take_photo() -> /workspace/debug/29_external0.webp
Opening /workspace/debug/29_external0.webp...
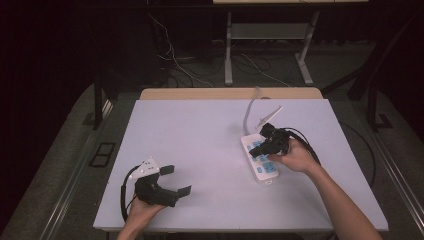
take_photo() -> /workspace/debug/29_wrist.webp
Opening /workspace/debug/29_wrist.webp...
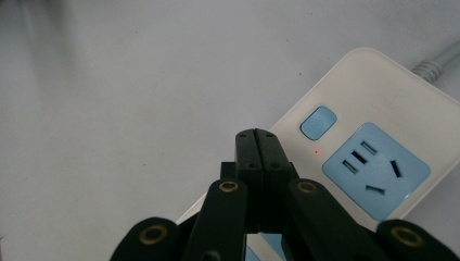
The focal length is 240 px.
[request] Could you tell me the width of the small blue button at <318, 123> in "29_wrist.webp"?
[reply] roughly 1.1 cm
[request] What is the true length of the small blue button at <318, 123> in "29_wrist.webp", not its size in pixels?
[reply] roughly 1.8 cm
